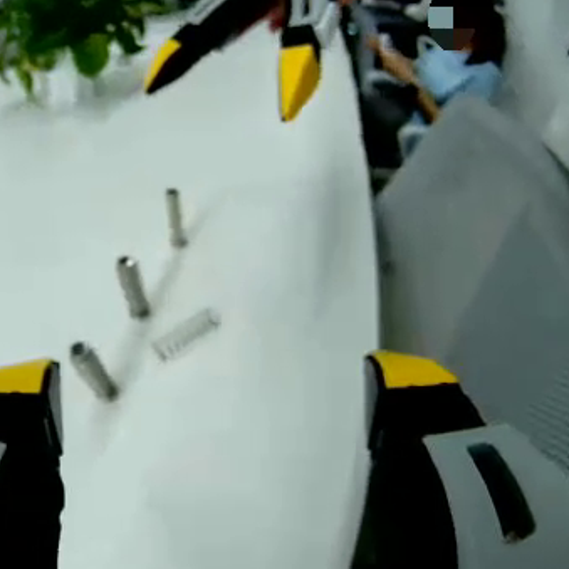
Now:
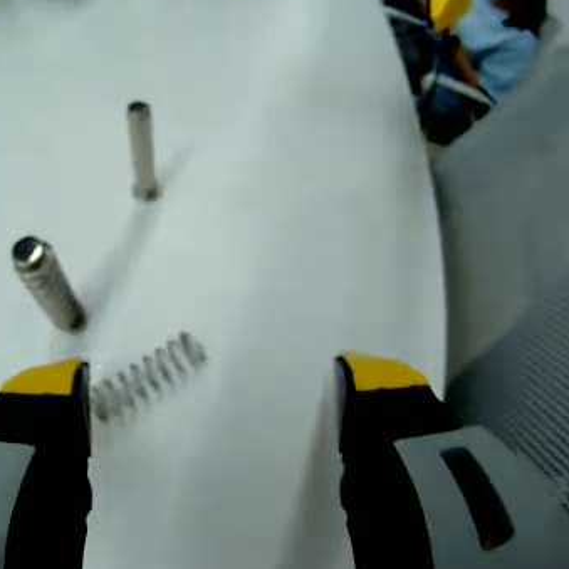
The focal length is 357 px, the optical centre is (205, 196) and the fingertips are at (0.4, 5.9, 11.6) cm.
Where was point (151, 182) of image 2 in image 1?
[182, 235]
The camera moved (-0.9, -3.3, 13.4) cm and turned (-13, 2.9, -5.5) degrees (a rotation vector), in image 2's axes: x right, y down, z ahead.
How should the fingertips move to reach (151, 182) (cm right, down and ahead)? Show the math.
Same point in image 1: (182, 235)
Lens distortion: too large to triangulate
Estimated depth ≈ 19.5 cm
Right of the camera = (x - centre x) * depth / focal length = (151 - 205) * 19.5 / 357 = -2.9 cm
Down from the camera = (y - centre y) * depth / focal length = (182 - 196) * 19.5 / 357 = -0.8 cm
From the fingertips = (right, down, depth) - fingertips = (-2.9, -0.8, 19.5) - (0.4, 5.9, 11.6) = (-3.3, -6.7, 7.9) cm
Between the fingers? no
